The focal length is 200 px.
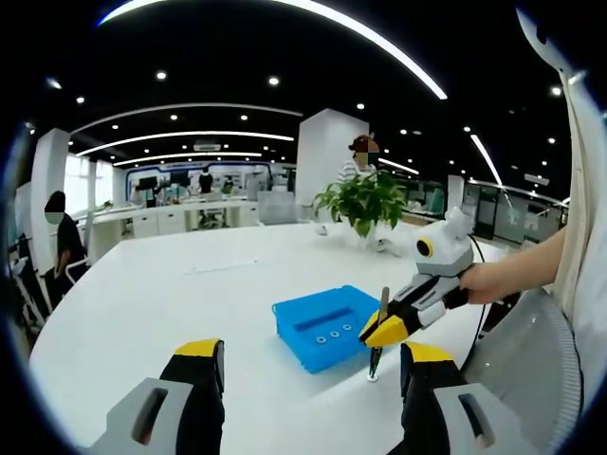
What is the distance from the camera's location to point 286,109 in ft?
10.477

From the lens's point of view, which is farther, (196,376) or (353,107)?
(353,107)

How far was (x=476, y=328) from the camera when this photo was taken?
29.9 cm

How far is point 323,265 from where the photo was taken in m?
0.629

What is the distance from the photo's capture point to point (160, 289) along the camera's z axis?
38.0 centimetres

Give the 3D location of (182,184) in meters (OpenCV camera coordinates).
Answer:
(-3.489, -1.642, 4.253)

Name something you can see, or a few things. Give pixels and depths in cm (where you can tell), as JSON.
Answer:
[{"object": "tweezers", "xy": [384, 302], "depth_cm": 21.4}, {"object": "potted plant", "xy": [365, 202], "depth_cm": 71.0}, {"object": "container", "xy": [285, 311]}]

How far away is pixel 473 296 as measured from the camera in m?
0.207

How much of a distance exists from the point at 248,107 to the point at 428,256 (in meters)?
4.057

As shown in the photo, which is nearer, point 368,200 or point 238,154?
point 368,200

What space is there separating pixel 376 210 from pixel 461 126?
11.797ft

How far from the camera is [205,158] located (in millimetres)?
4468

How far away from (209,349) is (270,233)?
0.942m

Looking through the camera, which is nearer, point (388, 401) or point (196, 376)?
point (196, 376)

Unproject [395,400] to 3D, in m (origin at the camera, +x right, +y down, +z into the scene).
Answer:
(0.100, 0.193, 0.182)

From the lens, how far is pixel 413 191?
457.6cm

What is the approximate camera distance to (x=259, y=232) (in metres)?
1.005

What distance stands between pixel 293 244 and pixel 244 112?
3.884 meters
